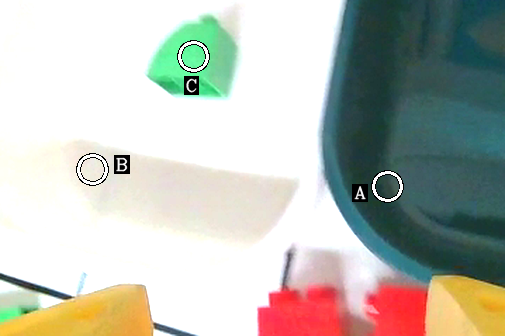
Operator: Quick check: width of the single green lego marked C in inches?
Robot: 1.6 inches.
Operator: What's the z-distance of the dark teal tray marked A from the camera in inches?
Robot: 9.3 inches.
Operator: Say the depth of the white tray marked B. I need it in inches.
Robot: 11.2 inches.
